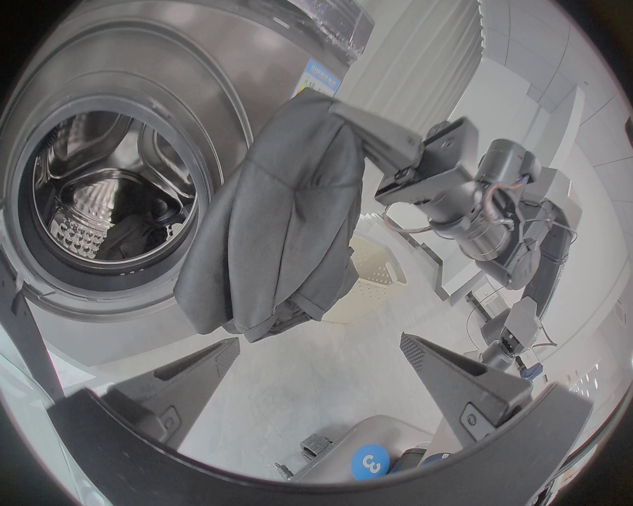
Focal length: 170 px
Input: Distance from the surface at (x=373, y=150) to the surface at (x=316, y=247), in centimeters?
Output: 9.1 centimeters
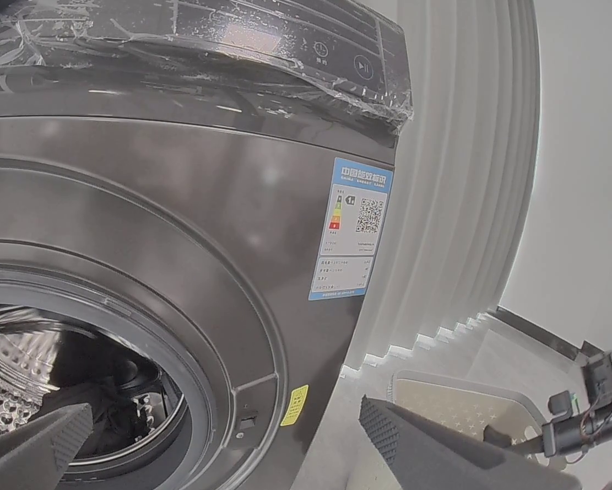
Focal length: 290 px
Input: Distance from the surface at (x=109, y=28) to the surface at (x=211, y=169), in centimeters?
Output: 9.4 centimeters
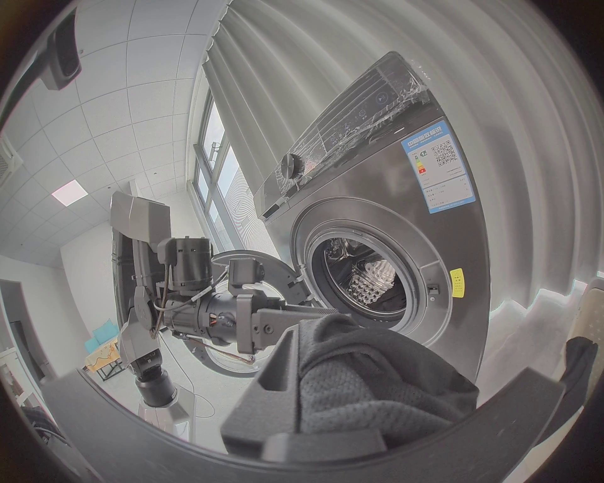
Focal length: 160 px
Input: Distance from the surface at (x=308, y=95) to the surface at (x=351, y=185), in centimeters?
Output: 74.5 centimeters
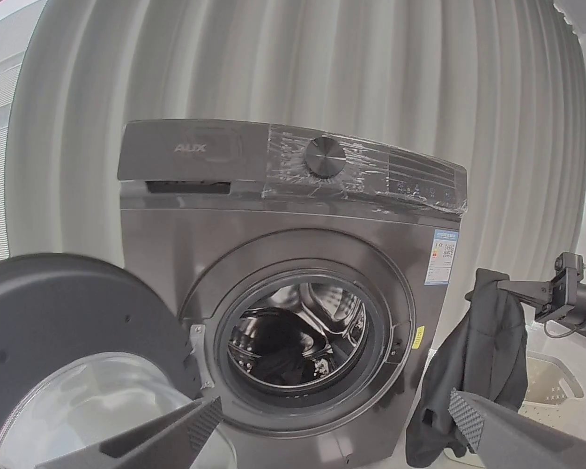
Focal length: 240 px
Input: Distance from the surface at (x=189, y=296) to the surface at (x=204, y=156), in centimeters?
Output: 20.6 centimeters
